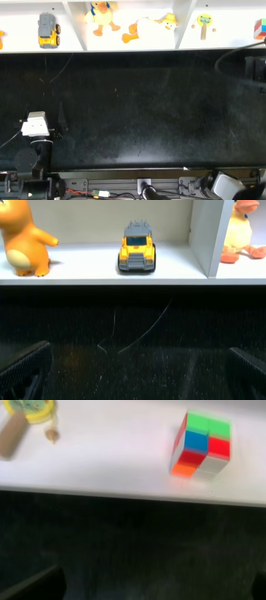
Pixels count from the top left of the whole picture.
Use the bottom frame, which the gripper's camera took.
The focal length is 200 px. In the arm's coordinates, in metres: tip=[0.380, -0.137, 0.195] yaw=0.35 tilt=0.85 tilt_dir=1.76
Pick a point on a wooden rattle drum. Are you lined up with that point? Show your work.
Wooden rattle drum: at (25, 415)
Where the gripper would land if it went straight down: (135, 576)
Gap right in the picture: about -0.135 m
Gap up in the picture: about 0.159 m
Picture right, in the arm's axes = (cos(yaw), sin(yaw)) = (cos(0.35), sin(0.35)) = (0.939, 0.343)
Picture up, in the arm's axes = (-sin(yaw), cos(yaw)) = (-0.343, 0.939)
Move = gap right * picture right + gap up * picture up = -0.135 * (0.939, 0.343) + 0.159 * (-0.343, 0.939) = (-0.181, 0.103) m
Goal = tip + move = (0.380, -0.137) + (-0.181, 0.103) = (0.199, -0.034) m
Length of the move = sqrt((-0.181)^2 + 0.103^2) = 0.208 m
Lined up (within 0.02 m)? 0.208 >= 0.02, so no
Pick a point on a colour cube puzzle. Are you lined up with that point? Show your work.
Colour cube puzzle: at (200, 445)
Where the gripper would land if it went straight down: (135, 576)
Gap right in the picture: about 0.046 m
Gap up in the picture: about 0.118 m
Picture right, in the arm's axes = (cos(yaw), sin(yaw)) = (cos(0.35), sin(0.35)) = (0.939, 0.343)
Picture up, in the arm's axes = (-sin(yaw), cos(yaw)) = (-0.343, 0.939)
Move = gap right * picture right + gap up * picture up = 0.046 * (0.939, 0.343) + 0.118 * (-0.343, 0.939) = (0.003, 0.127) m
Goal = tip + move = (0.380, -0.137) + (0.003, 0.127) = (0.383, -0.010) m
Length of the move = sqrt(0.003^2 + 0.127^2) = 0.127 m
Lined up (within 0.02 m)? 0.127 >= 0.02, so no
